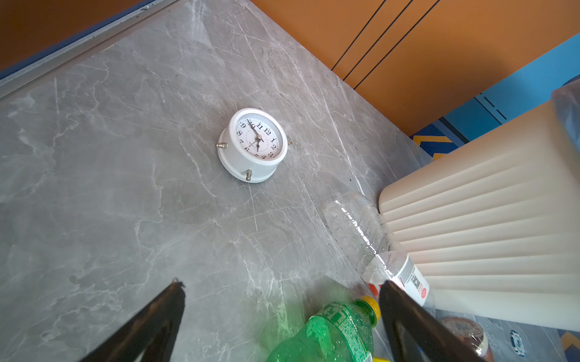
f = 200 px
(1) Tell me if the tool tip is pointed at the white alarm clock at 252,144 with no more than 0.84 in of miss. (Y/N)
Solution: N
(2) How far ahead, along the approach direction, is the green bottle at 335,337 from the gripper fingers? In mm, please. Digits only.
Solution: 49
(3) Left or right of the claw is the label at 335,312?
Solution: right
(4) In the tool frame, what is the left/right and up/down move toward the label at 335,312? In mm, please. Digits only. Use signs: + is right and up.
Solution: 59, -134
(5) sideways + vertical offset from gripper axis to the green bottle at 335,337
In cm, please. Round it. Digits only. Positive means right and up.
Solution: 5, -13
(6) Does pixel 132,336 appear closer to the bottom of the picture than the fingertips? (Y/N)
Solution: Y
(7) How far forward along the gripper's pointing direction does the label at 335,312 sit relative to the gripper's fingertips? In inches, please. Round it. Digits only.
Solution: 3
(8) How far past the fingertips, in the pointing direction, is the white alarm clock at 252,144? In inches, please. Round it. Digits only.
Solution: 7
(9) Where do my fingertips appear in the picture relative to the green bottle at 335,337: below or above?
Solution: above
